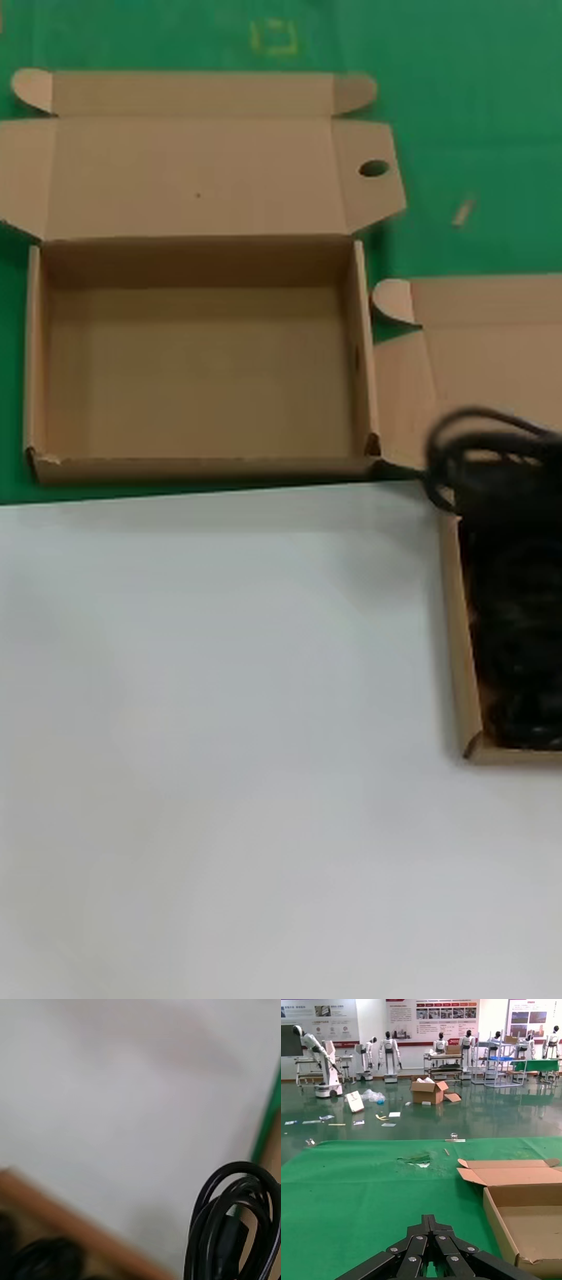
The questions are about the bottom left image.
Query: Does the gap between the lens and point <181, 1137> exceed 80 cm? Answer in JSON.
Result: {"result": false}
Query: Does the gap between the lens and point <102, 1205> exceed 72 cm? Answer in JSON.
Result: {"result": false}
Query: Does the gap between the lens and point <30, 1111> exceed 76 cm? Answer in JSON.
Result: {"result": false}
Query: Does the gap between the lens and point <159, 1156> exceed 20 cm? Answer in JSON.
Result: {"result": true}
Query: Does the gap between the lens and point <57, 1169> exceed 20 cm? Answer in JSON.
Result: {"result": true}
